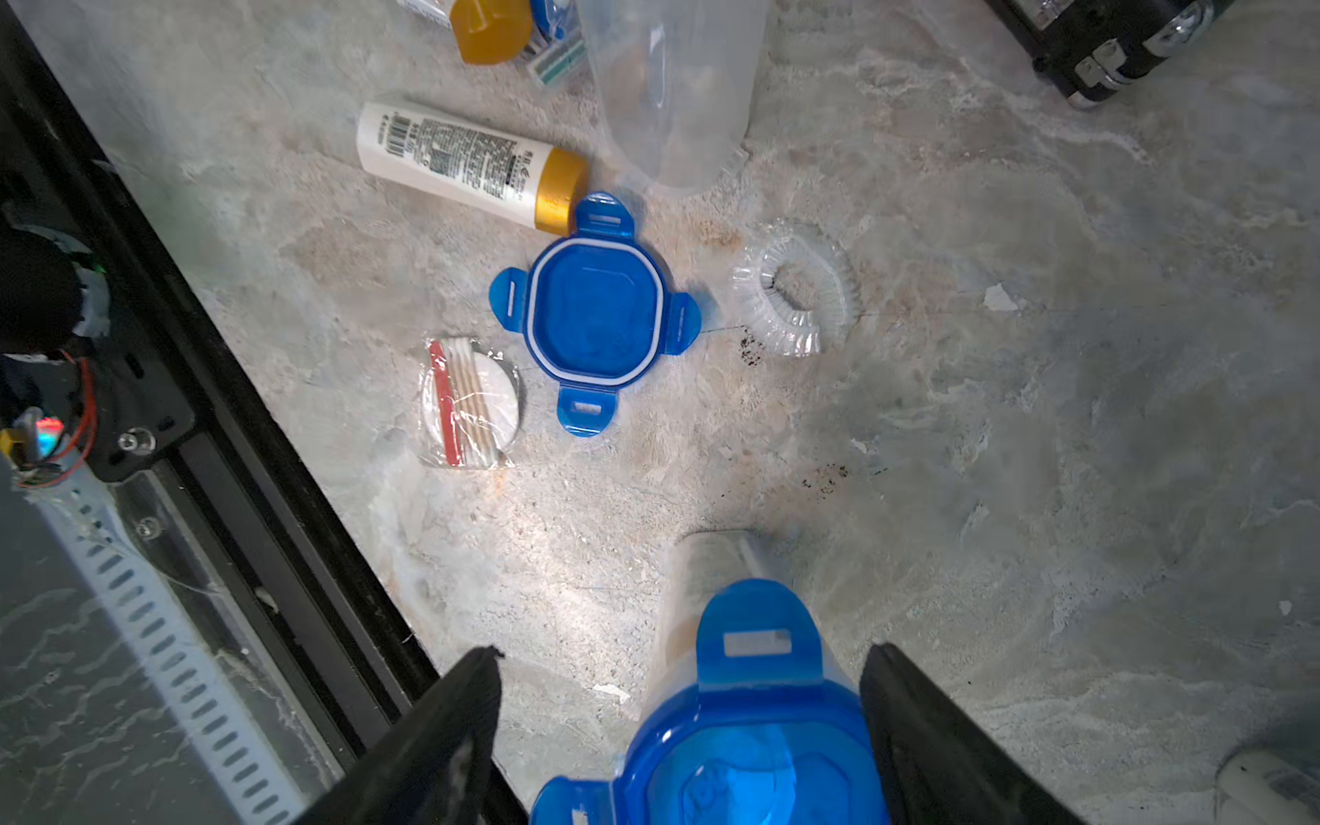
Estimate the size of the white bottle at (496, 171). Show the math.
Physical size ≈ 13.0 cm
Edge pixels: (357, 127), (580, 199)
Size in pixels = √((580 − 357)² + (199 − 127)²) = 234 px
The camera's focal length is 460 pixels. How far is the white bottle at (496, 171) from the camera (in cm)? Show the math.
Depth = focal length × physical size / size in pixels = 460 × 13.0 / 234 = 25.6 cm
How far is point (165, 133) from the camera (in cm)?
28.0
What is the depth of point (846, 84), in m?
0.272
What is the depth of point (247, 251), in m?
0.281
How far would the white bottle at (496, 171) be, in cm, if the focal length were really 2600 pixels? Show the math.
Depth = focal length × physical size / size in pixels = 2600 × 13.0 / 234 = 144.4 cm
